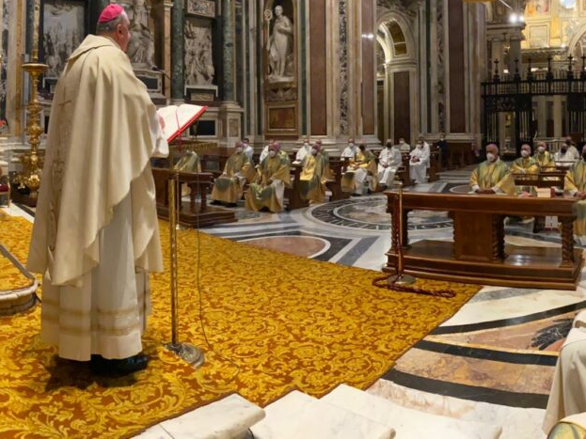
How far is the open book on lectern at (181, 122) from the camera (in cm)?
294.1
